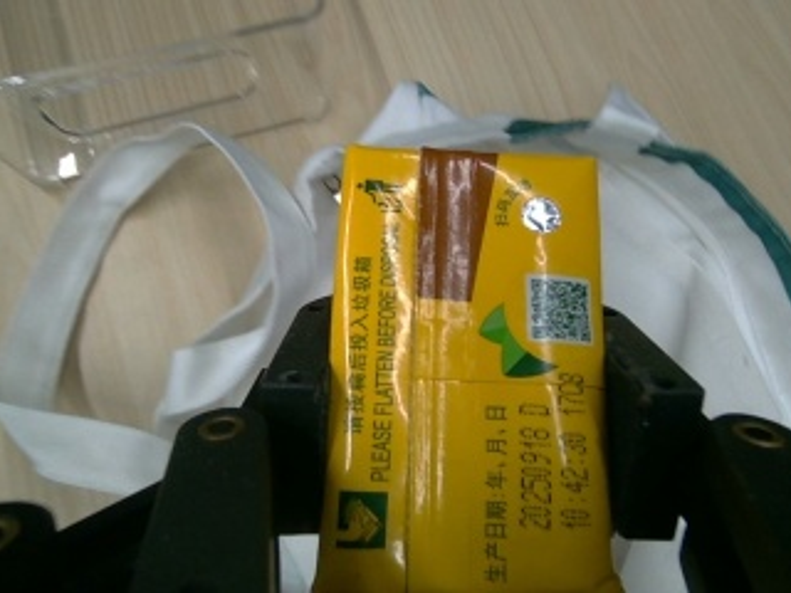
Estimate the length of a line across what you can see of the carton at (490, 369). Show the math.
Actual span ~ 4.0 cm
Edge pixels: (332, 369), (601, 369)
Span in pixels = 601 - 332 = 269 px
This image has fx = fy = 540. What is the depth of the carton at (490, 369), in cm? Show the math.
Distance = focal length * actual span / span in pixels = 540 * 4.0 / 269 = 8.0 cm
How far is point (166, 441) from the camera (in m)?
0.201
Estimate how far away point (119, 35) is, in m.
0.285
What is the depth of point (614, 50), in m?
0.308
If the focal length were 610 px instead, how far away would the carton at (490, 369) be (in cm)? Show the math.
Distance = focal length * actual span / span in pixels = 610 * 4.0 / 269 = 9.1 cm
